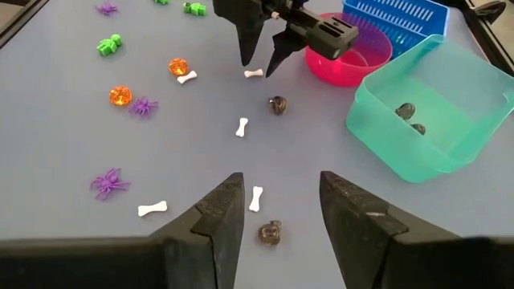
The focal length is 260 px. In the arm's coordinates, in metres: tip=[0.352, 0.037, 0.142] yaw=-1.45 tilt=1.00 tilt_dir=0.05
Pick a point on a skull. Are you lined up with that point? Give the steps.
Skull: pixel (270, 233)
Where the gripper would land if lowered straight down: (248, 262)
Error right in the picture ≈ 0.018 m
Error up in the picture ≈ 0.023 m
Picture right, in the arm's axes = (cos(yaw), sin(yaw)) = (cos(-1.45), sin(-1.45)) = (0.121, -0.993)
Picture up, in the arm's axes = (-sin(yaw), cos(yaw)) = (0.993, 0.121)
Move = error right × picture right + error up × picture up = 0.018 × (0.121, -0.993) + 0.023 × (0.993, 0.121) = (0.025, -0.015) m
Goal = tip + move = (0.352, 0.037) + (0.025, -0.015) = (0.377, 0.022) m
Length of the move = √(0.025² + (-0.015)²) = 0.029 m
Lined up (within 0.02 m)? 0.029 ≥ 0.02, so no
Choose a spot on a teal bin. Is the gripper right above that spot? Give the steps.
Teal bin: pixel (450, 137)
Where the gripper would land if lowered straight down: (248, 262)
Error right in the picture ≈ 0.259 m
Error up in the picture ≈ 0.157 m
Picture right, in the arm's axes = (cos(yaw), sin(yaw)) = (cos(-1.45), sin(-1.45)) = (0.121, -0.993)
Picture up, in the arm's axes = (-sin(yaw), cos(yaw)) = (0.993, 0.121)
Move = error right × picture right + error up × picture up = 0.259 × (0.121, -0.993) + 0.157 × (0.993, 0.121) = (0.187, -0.238) m
Goal = tip + move = (0.352, 0.037) + (0.187, -0.238) = (0.539, -0.201) m
Length of the move = √(0.187² + (-0.238)²) = 0.303 m
Lined up (within 0.02 m)? 0.303 ≥ 0.02, so no
